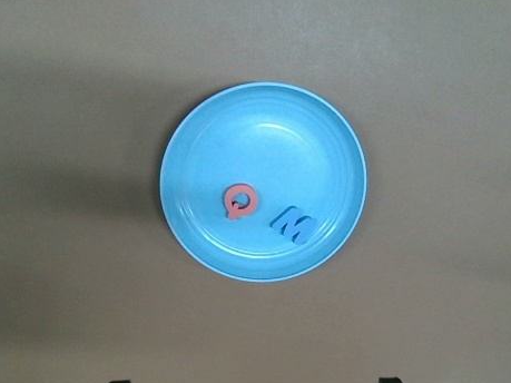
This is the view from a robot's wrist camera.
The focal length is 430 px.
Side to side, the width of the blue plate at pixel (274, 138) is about 19.5 centimetres.
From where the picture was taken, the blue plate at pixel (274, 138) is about 41.5 centimetres away.
